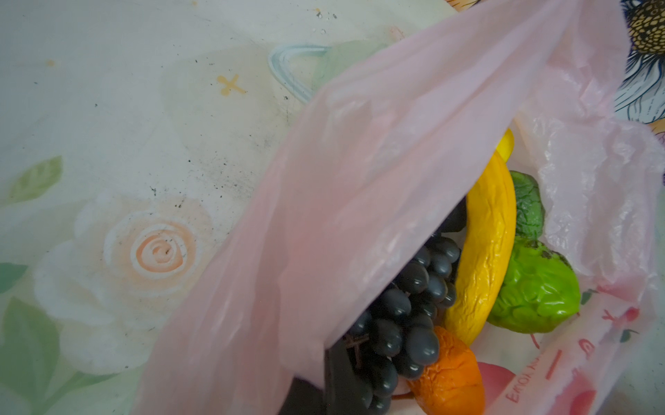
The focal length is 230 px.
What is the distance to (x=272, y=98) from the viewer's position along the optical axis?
21.1 cm

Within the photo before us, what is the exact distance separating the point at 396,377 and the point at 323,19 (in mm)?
314

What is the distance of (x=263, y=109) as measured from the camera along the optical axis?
205 millimetres

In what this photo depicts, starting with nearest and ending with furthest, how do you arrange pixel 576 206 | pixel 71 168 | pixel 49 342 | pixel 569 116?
pixel 49 342 < pixel 71 168 < pixel 569 116 < pixel 576 206

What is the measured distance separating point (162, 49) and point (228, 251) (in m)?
0.17

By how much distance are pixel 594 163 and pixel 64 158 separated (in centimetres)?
37.0

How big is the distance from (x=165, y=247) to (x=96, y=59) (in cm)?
14.1

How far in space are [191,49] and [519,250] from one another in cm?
30.6

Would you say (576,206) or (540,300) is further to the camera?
(576,206)

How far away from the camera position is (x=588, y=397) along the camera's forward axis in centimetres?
12.9

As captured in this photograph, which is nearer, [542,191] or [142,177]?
[142,177]

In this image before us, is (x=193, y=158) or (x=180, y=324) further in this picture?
(x=193, y=158)

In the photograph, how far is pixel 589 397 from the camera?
12.9 cm

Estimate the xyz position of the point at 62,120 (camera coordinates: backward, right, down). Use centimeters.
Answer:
(-15.3, -17.2, -4.9)

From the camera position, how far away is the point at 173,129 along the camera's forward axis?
175 millimetres

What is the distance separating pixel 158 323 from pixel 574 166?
1.017ft

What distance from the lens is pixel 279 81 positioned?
8.61 inches

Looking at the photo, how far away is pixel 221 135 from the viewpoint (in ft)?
0.61

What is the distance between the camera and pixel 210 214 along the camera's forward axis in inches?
6.57

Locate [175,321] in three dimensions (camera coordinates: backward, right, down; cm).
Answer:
(-13.9, -8.9, 6.8)

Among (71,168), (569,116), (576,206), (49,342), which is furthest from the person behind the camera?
(576,206)

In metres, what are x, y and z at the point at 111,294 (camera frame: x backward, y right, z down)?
(-0.137, -0.125, 0.052)

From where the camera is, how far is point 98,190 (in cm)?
14.9
